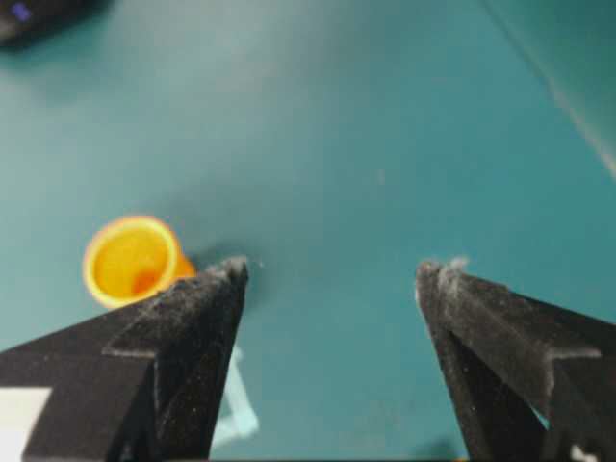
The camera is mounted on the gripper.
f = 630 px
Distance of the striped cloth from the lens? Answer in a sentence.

There isn't a striped cloth in this view.

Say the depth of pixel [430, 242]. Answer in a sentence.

From where the picture was taken, pixel [430, 242] is about 41.2 cm away.

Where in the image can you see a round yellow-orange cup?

[130, 258]

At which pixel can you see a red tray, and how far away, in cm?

I can't see the red tray here.

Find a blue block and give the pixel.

I can't tell, because I don't see any blue block.

